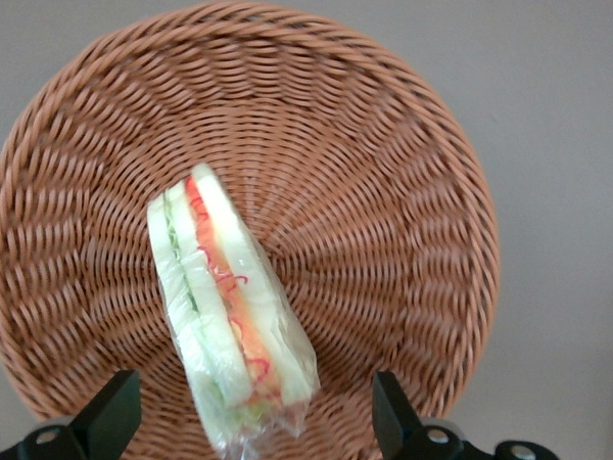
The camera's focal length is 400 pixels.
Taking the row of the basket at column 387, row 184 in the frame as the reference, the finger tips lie below it.
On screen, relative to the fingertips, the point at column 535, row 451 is lower.
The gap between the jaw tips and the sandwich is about 2.7 cm.
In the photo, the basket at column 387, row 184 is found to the right of the gripper.
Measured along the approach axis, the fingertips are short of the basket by 11.2 cm.
